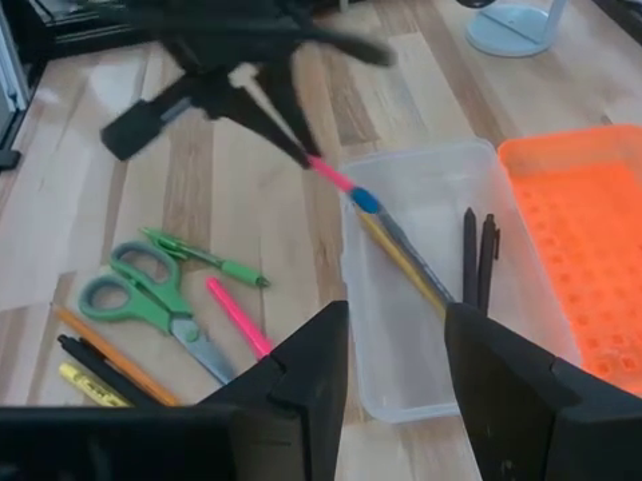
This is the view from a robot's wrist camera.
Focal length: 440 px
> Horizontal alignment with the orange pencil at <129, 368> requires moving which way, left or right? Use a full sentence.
With the gripper as reference, the orange pencil at <129, 368> sits to the left.
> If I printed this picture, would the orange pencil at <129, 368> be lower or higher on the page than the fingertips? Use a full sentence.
The orange pencil at <129, 368> is lower in the picture.
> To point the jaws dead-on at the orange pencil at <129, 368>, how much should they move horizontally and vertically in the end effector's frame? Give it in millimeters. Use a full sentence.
The in-plane displacement from the gripper axis to the orange pencil at <129, 368> amounts to 176 mm to the left and 138 mm down.
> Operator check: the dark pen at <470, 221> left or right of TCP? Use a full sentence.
Compared with the jaws, the dark pen at <470, 221> is off to the right.
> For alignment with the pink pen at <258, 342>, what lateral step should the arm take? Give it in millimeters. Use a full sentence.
Laterally, the pink pen at <258, 342> lies away from the gripper tips by 81 mm to the left.
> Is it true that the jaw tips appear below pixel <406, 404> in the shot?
No.
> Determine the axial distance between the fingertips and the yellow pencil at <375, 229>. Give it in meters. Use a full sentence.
Ignoring sideways offset, the yellow pencil at <375, 229> is ahead of the fingertips along the gripper's pointing direction by 0.245 m.
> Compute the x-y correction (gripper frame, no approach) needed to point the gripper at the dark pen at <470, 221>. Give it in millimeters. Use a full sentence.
In the gripper frame, pointing the fingers straight at the dark pen at <470, 221> calls for a shift of 80 mm to the right and 50 mm down.
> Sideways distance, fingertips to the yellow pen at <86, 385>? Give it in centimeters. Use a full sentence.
To line the gripper up with the yellow pen at <86, 385>, it needs to move 20.3 cm to the left.
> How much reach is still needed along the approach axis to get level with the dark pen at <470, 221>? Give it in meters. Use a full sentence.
Ignoring sideways offset, the dark pen at <470, 221> is ahead of the fingertips along the gripper's pointing direction by 0.241 m.
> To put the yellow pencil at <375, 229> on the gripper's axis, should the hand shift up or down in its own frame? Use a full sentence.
In the gripper's own frame, the vertical direction toward the yellow pencil at <375, 229> is down.
